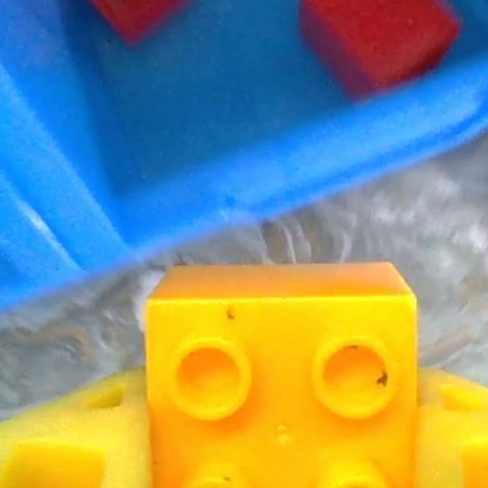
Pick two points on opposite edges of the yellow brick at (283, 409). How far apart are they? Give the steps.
Physical size ≈ 3.0 cm
Edge pixels: (151, 412), (414, 408)
Size in pixels = √((414 − 151)² + (412 − 408)²) = 263 px
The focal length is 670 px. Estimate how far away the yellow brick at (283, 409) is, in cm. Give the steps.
Distance from the camera = focal length × physical size ÷ size in pixels = 670 × 3.0 ÷ 263 = 7.6 cm
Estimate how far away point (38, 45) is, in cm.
15.3
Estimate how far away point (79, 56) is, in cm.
19.7
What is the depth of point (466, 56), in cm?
21.5
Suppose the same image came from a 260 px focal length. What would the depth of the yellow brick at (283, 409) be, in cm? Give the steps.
Distance from the camera = focal length × physical size ÷ size in pixels = 260 × 3.0 ÷ 263 = 3.0 cm
